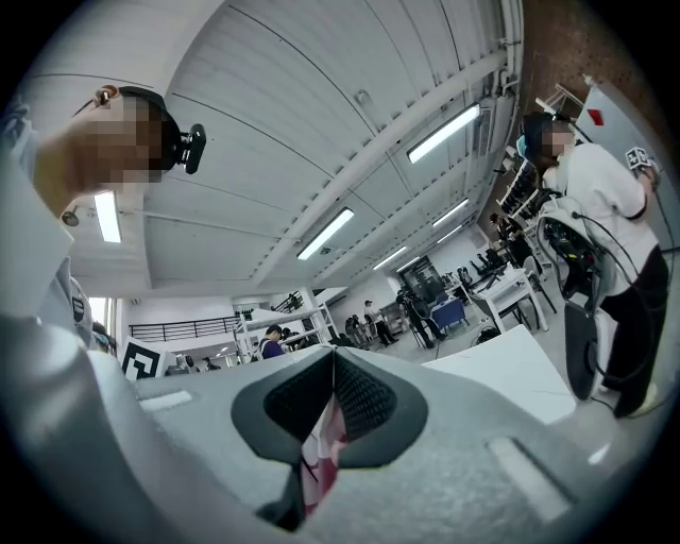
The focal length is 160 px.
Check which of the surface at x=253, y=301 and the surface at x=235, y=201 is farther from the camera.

The surface at x=253, y=301.

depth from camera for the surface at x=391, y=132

Approx. 1.47 m.

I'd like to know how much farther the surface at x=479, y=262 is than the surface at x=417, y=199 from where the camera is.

Approx. 1.07 m.

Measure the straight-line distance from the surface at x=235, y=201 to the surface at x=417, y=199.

Approx. 3.38 m.

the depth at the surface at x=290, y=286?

Approx. 4.12 m.

